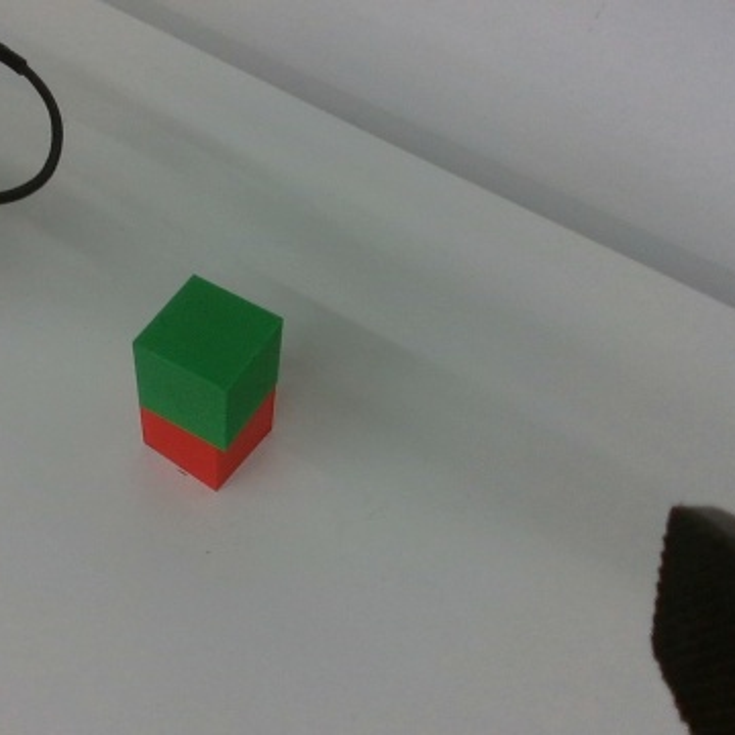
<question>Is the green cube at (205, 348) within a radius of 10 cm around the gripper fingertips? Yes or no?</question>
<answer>No.</answer>
